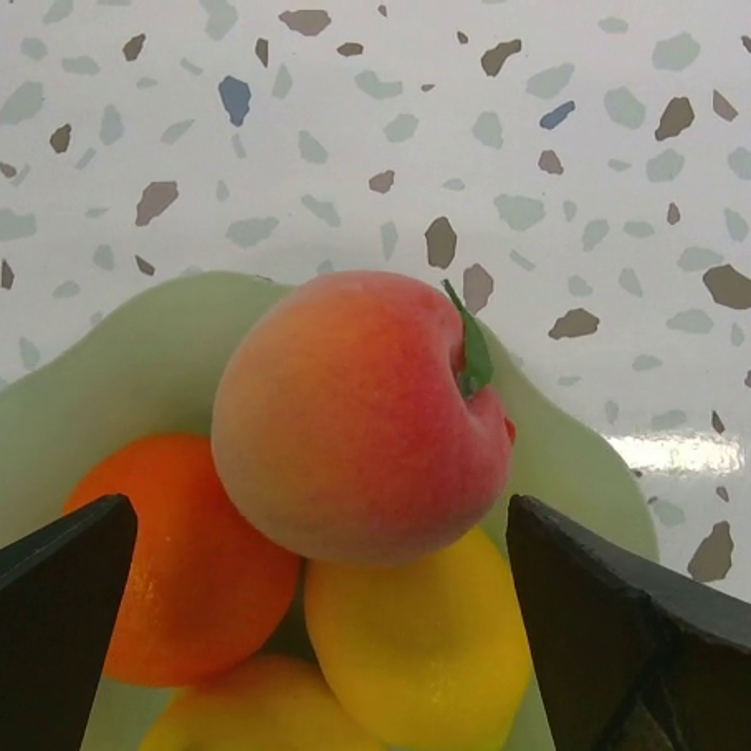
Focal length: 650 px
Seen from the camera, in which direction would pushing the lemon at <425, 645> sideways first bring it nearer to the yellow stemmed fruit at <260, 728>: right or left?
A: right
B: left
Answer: B
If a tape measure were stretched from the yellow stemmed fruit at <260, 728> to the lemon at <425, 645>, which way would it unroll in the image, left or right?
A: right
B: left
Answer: A
